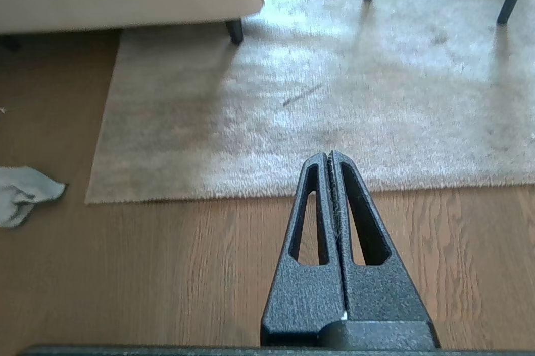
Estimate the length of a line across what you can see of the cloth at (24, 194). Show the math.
Real size ≈ 11.7 cm
Edges: (22, 167), (26, 218)
Apparent size = √((26 − 22)² + (218 − 167)²) = 51 px
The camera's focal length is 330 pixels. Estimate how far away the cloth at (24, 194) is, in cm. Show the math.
Distance from the camera = focal length × real size / apparent size = 330 × 11.7 / 51 = 75.7 cm
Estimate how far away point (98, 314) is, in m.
0.662
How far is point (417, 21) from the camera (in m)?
0.893
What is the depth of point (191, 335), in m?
0.638
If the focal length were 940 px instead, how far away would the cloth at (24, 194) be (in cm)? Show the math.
Distance from the camera = focal length × real size / apparent size = 940 × 11.7 / 51 = 215.6 cm
